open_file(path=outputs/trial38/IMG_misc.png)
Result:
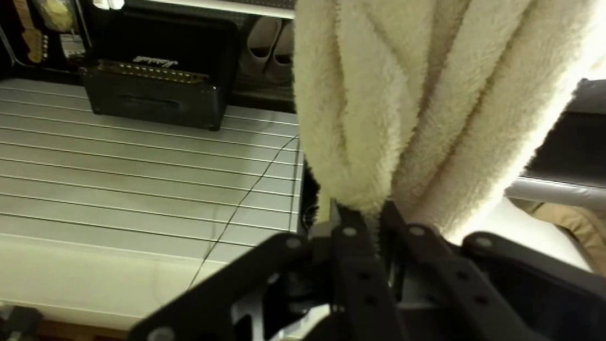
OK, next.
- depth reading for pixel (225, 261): 1.22m.
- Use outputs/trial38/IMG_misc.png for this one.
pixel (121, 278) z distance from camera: 1.23m.
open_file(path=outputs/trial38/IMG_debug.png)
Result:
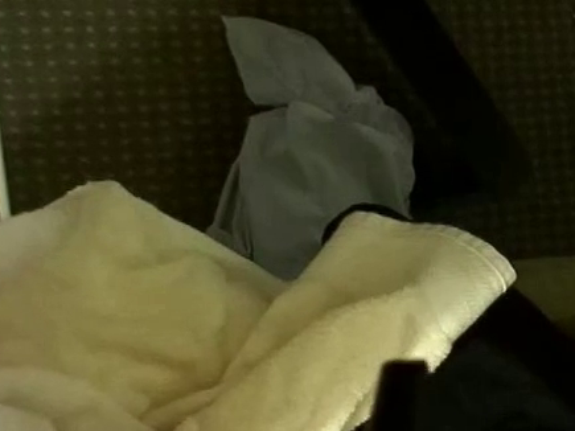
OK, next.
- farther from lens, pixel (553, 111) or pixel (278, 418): Pixel (553, 111).
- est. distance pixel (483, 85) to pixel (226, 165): 0.37m.
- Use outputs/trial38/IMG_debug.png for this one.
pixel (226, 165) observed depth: 1.32m.
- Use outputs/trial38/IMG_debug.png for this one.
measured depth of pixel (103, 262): 0.80m.
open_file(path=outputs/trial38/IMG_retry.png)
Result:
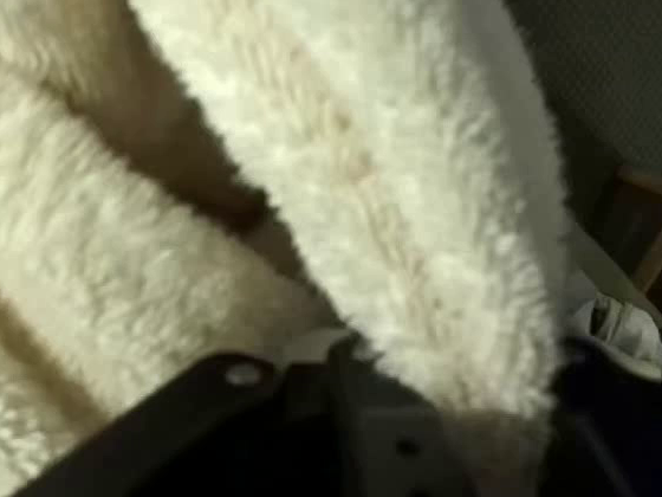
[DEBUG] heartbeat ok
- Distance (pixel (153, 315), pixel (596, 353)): 0.07m.
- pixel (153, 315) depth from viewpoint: 0.14m.
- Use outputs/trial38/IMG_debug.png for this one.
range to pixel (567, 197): 1.35m.
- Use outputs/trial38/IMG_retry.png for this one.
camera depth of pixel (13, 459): 0.13m.
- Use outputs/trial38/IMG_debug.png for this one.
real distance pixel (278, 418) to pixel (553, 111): 0.82m.
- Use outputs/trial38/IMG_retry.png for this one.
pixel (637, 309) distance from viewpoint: 1.29m.
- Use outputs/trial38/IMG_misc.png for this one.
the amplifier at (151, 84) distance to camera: 1.34m.
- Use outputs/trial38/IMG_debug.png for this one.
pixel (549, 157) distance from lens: 1.36m.
